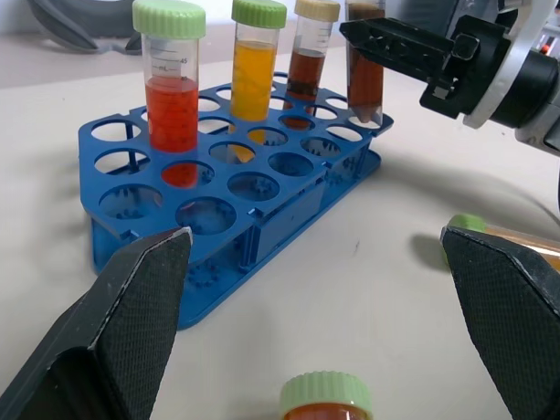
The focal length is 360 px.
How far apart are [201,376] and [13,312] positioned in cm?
9.1

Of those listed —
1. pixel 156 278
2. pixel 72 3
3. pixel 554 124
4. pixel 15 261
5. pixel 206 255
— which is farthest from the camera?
pixel 72 3

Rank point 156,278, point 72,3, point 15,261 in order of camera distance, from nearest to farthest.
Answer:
point 156,278
point 15,261
point 72,3

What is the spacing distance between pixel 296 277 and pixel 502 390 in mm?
135

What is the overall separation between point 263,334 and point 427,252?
0.420ft

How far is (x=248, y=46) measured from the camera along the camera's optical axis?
0.226 m

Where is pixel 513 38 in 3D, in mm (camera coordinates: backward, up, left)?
(-206, 100, -136)

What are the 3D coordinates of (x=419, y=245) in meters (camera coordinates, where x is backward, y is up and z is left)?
(-0.242, -0.024, -0.094)

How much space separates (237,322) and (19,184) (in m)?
0.171

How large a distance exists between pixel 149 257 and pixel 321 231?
6.84 inches

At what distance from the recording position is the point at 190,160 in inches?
8.08

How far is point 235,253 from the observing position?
0.206 m

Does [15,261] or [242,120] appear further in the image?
[242,120]

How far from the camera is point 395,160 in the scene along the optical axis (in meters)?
0.337

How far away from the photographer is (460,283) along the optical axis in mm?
93

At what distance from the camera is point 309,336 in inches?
6.88

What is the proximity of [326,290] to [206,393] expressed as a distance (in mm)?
83

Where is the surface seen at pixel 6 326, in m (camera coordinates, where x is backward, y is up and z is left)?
(-0.157, -0.051, 0.119)

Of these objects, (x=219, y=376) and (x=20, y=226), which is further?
(x=20, y=226)

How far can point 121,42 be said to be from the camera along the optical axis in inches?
19.14

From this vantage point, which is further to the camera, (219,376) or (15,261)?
(15,261)

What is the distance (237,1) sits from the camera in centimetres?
21.4

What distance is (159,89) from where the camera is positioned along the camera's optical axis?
18.7 cm
